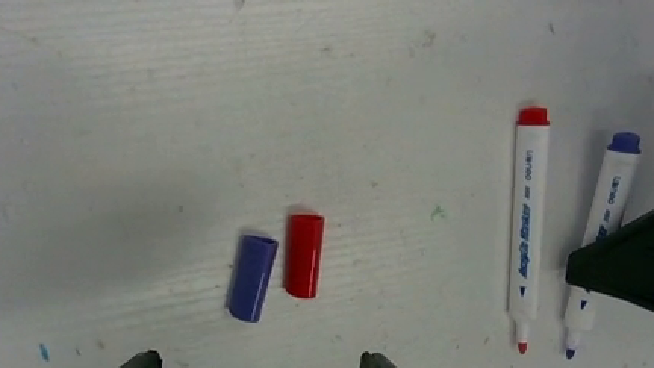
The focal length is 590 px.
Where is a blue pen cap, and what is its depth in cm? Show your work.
Position in the image: (256, 252)
Edge pixels: (244, 319), (260, 236)
Size in pixels = sqrt((260 - 244)^2 + (319 - 236)^2) = 85 px
Real size ≈ 3.1 cm
Distance from the camera = focal length * real size / size in pixels = 590 * 3.1 / 85 = 21.5 cm
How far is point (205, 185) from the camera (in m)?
0.204
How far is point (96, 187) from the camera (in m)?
0.191
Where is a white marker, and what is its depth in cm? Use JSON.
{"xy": [532, 123], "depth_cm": 24.0}
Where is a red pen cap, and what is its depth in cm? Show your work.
Position in the image: (303, 253)
Edge pixels: (302, 297), (306, 214)
Size in pixels = sqrt((306 - 302)^2 + (297 - 214)^2) = 83 px
Real size ≈ 3.1 cm
Distance from the camera = focal length * real size / size in pixels = 590 * 3.1 / 83 = 22.0 cm
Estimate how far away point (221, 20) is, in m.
0.192
